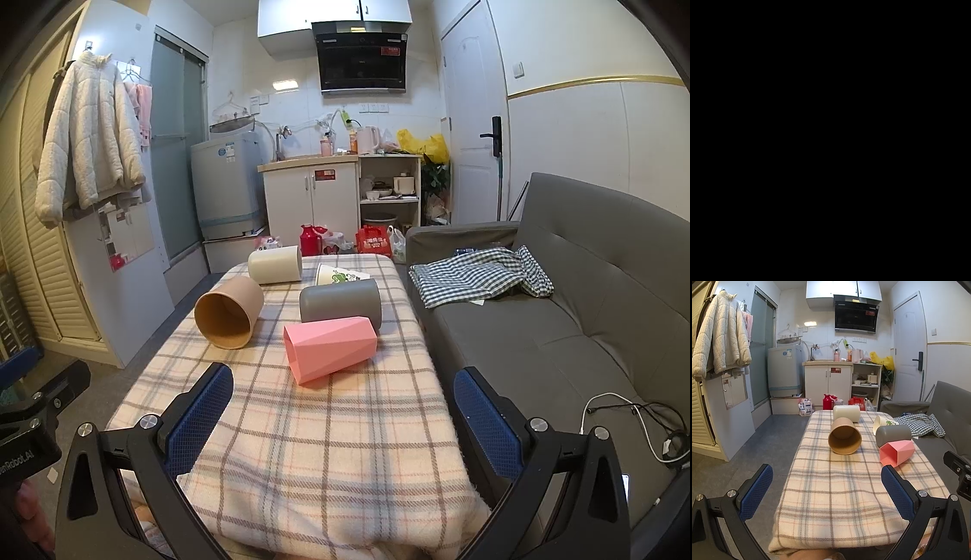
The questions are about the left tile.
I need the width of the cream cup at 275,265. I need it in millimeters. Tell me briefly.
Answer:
68 mm wide.
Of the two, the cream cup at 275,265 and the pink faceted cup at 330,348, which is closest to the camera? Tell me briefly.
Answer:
Going with the pink faceted cup.
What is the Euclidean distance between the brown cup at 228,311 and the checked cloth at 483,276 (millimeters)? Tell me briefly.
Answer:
About 819 mm.
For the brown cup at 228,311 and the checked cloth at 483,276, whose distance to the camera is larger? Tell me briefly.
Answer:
The checked cloth is further away.
